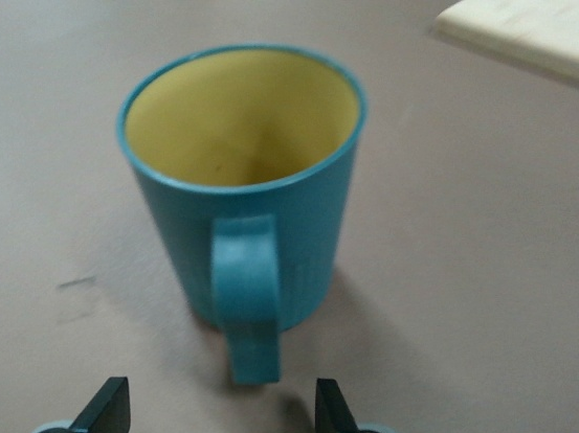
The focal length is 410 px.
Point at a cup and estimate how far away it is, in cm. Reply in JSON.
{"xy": [238, 136], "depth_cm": 19.0}
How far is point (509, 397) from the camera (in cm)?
16.3
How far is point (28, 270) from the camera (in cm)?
22.1
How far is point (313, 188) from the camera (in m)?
0.115
